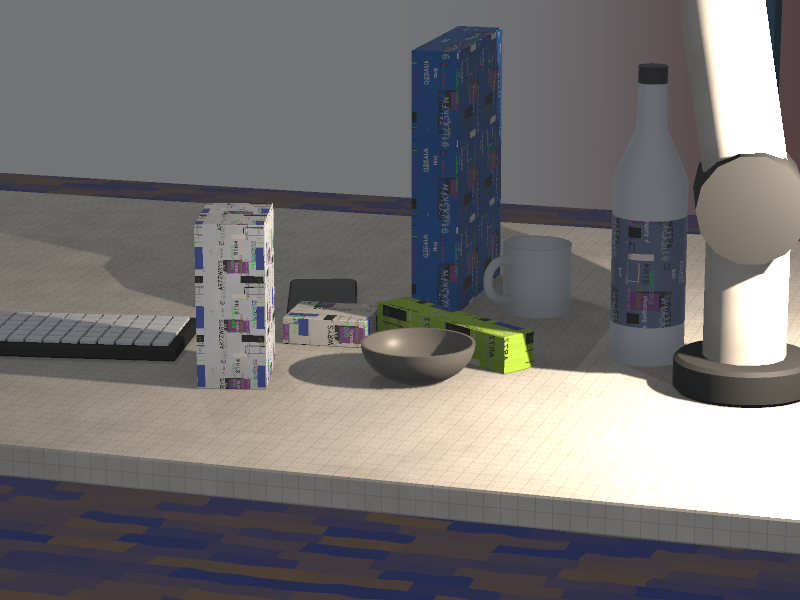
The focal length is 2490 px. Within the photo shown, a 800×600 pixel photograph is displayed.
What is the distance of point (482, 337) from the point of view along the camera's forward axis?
250.6 cm

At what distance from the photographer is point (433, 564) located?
430.4 centimetres

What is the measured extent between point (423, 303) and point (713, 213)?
0.396 metres

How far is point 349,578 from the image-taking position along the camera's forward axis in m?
4.237

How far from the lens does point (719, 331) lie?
7.857 feet

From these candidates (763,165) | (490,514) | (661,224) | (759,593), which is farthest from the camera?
(759,593)

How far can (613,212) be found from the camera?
2.513 m

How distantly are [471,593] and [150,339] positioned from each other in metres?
1.713

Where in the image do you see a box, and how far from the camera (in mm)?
[234, 295], 2416 mm

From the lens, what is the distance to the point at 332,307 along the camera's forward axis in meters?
2.638

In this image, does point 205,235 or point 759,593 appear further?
point 759,593

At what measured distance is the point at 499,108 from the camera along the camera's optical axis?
2.855 metres

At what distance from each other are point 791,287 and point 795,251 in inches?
7.42

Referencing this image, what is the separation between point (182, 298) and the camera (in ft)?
9.183

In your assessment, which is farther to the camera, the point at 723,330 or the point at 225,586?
the point at 225,586

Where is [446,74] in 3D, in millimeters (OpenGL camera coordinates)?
(50, 241, -2662)

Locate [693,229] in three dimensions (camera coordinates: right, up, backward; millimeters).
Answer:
(818, 196, -6938)

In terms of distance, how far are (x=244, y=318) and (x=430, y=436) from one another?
0.815ft
